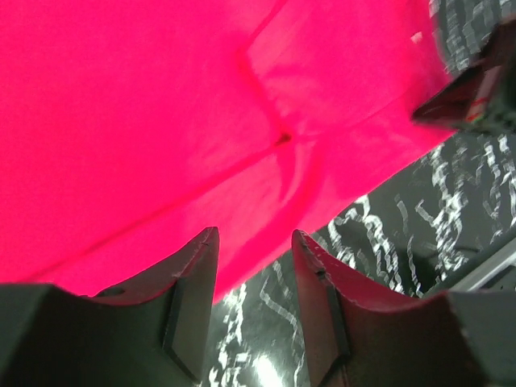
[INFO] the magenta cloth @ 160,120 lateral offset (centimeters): left: 8.3
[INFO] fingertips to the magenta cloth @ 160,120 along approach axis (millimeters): 138
